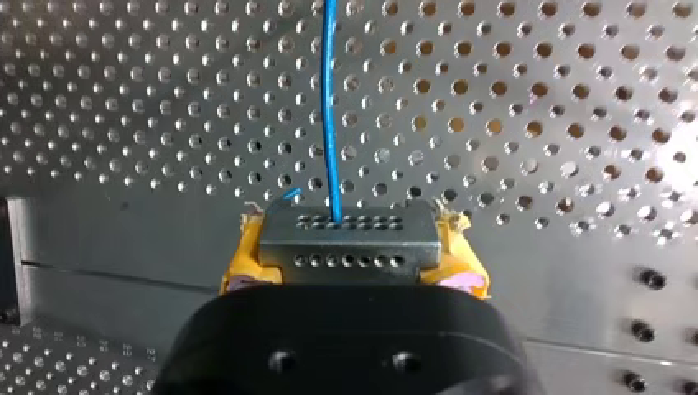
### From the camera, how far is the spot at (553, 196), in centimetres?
~26.4 centimetres.

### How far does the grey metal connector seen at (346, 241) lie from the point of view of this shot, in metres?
~0.116 metres.

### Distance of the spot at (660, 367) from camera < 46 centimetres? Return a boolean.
True

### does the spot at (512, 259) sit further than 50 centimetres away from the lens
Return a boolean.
False

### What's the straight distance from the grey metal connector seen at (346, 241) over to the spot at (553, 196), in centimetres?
~18.5 centimetres.

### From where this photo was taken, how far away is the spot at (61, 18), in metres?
~0.318 metres.

